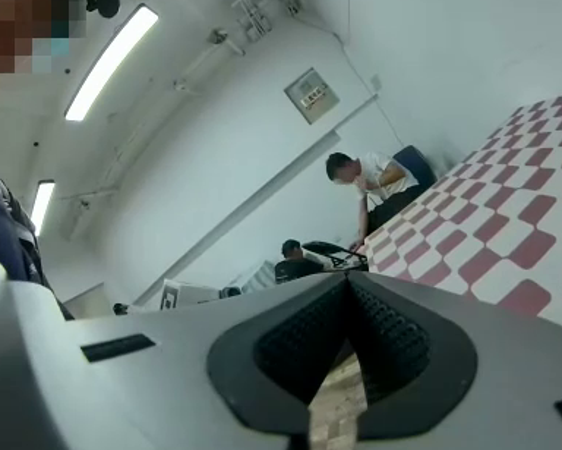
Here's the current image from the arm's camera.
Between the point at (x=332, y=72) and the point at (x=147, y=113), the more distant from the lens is the point at (x=147, y=113).
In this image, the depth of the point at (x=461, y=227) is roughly 1.5 feet.
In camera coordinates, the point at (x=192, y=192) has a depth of 10.3 feet.
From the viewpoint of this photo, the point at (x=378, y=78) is 6.0 feet away.
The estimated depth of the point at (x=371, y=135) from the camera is 7.5 feet.
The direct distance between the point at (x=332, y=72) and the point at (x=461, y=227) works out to 8.1 feet.
